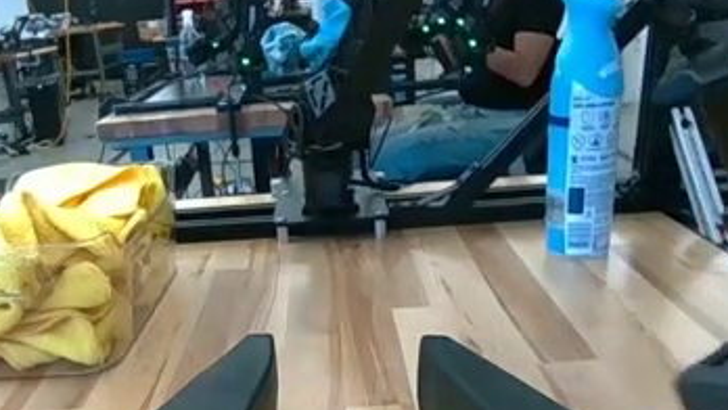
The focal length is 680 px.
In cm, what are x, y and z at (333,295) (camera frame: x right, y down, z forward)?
(-2.8, 8.1, 59.7)

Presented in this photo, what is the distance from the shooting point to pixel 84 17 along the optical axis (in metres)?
4.294

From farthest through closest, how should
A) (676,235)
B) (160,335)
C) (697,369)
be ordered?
(676,235) → (160,335) → (697,369)

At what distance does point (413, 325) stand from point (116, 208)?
0.247 metres

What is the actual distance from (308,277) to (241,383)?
0.564 m

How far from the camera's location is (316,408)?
43.0 cm

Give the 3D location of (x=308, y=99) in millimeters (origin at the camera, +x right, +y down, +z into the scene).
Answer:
(-59, -108, 708)

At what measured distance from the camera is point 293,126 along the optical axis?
0.738 meters

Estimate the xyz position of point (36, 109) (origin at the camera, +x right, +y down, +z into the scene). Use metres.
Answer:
(-2.143, -0.625, 4.277)

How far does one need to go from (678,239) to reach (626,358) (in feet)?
0.865

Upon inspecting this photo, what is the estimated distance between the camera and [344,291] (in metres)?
0.607

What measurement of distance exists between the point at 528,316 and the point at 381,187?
0.971 feet

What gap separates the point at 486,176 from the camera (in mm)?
758

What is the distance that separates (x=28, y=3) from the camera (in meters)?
4.172

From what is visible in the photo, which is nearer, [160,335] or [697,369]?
[697,369]

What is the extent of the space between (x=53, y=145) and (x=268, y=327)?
4.198 m

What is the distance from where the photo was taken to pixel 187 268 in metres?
0.681

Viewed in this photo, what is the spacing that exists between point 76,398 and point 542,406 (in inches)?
17.46

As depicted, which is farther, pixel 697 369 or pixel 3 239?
pixel 3 239

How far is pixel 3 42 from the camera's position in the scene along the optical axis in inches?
164.06

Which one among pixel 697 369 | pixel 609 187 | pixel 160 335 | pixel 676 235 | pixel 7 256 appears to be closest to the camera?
pixel 697 369

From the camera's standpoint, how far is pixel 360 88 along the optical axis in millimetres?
667

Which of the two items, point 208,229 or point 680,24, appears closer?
point 680,24
